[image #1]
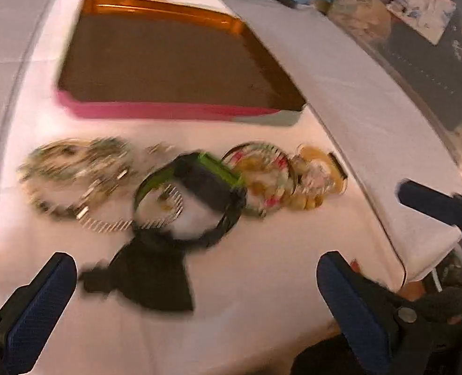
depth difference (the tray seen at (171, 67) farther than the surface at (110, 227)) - 12 cm
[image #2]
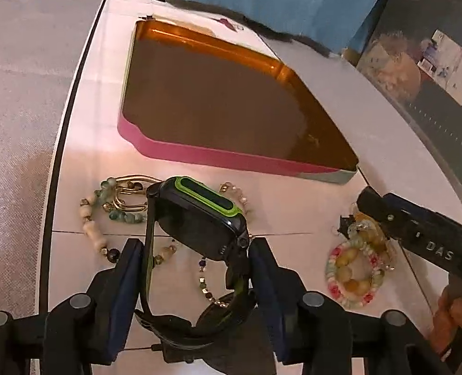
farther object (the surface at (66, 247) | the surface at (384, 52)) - the surface at (384, 52)
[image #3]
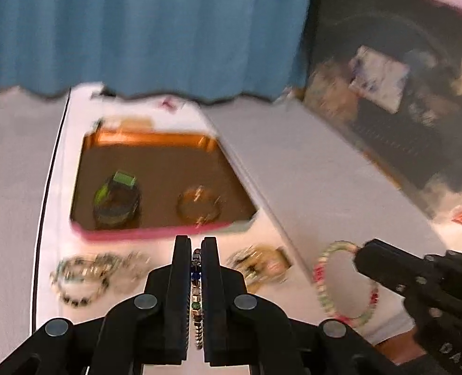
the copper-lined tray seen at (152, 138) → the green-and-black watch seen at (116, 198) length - 20 cm
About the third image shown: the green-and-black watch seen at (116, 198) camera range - 36 cm
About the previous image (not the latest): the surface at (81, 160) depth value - 18 cm
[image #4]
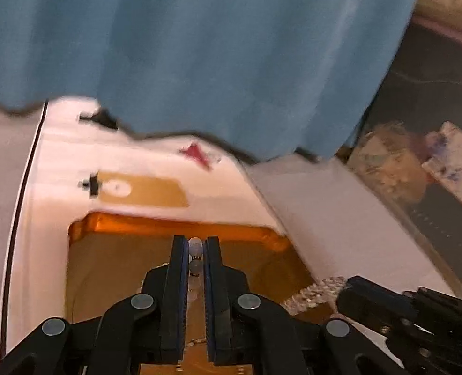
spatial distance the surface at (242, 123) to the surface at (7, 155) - 35 cm
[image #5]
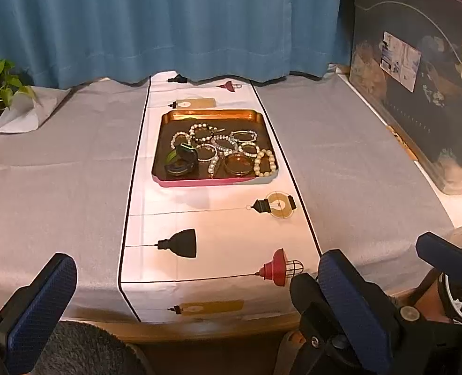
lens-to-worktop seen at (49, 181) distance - 55 cm
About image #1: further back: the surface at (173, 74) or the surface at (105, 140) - the surface at (173, 74)
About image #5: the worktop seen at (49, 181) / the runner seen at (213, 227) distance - 39 cm
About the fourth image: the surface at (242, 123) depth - 46 cm
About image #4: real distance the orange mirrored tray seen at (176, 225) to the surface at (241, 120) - 22 cm
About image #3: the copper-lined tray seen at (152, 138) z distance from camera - 53 cm
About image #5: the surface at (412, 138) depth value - 65 cm
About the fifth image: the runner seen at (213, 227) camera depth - 49 cm
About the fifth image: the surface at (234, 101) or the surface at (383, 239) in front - the surface at (383, 239)
